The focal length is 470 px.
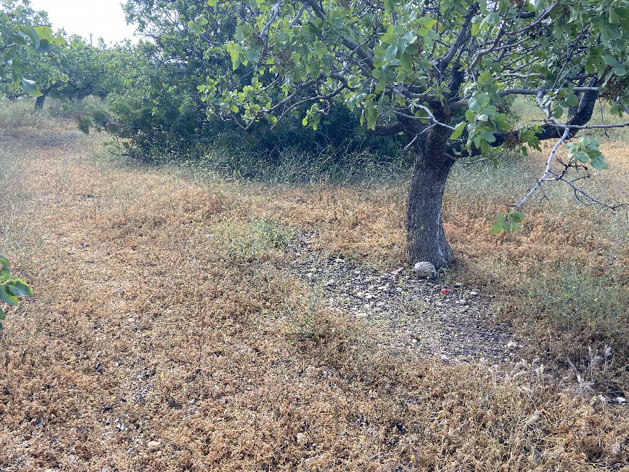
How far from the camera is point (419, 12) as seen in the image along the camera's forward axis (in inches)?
157

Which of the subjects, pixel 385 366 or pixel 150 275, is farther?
pixel 150 275

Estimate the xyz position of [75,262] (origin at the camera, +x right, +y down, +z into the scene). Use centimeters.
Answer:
(-303, 34, 576)

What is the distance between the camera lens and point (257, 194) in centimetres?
832

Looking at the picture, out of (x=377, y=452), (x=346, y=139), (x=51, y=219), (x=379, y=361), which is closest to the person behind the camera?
(x=377, y=452)

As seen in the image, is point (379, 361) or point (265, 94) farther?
point (265, 94)

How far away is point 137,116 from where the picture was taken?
11.2 metres

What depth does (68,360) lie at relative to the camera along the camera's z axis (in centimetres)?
408

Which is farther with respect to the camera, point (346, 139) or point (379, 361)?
point (346, 139)

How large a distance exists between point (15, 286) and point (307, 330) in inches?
99.7

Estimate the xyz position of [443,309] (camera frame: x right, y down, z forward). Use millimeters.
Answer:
(1363, 775, 5095)

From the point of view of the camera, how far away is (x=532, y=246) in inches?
242

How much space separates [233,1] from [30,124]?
14.3 m

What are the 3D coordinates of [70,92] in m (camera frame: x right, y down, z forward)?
(-10.40, -6.15, 19.19)

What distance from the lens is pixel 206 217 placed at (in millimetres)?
7121

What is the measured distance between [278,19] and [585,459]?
15.0 ft

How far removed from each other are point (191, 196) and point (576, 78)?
5.70 meters

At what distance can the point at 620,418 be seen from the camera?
3596 mm

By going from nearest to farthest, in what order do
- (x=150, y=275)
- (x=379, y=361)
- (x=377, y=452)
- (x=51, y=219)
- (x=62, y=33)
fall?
(x=377, y=452) → (x=379, y=361) → (x=150, y=275) → (x=51, y=219) → (x=62, y=33)

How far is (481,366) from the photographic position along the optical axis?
13.6ft

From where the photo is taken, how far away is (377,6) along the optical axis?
5476 millimetres

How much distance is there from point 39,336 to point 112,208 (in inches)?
145

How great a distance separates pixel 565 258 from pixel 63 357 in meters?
5.56
